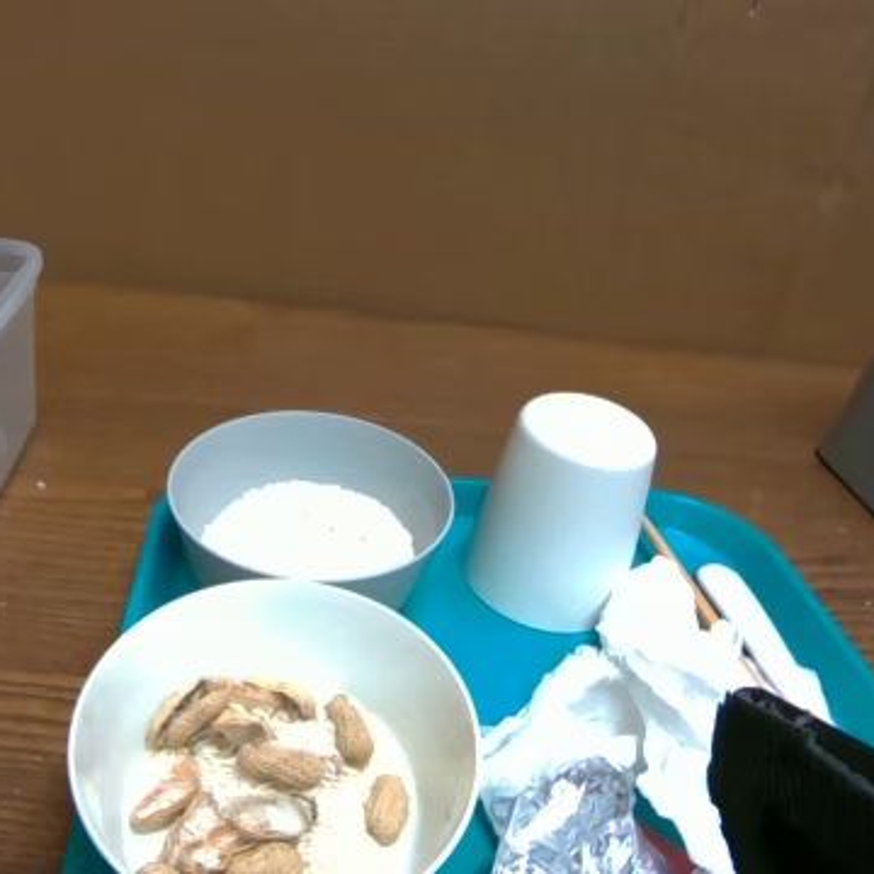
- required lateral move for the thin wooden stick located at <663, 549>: right
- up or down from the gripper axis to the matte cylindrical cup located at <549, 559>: down
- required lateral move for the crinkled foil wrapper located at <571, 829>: right
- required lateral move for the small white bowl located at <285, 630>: left
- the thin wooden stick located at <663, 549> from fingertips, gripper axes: 6.0 inches right; 5.4 inches down; 9.4 inches forward
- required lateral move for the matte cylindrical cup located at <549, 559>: right
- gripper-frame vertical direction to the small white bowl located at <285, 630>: down
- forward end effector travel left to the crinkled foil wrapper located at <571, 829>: 3.4 inches
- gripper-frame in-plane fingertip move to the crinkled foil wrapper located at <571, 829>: 2.7 inches right; 5.2 inches down
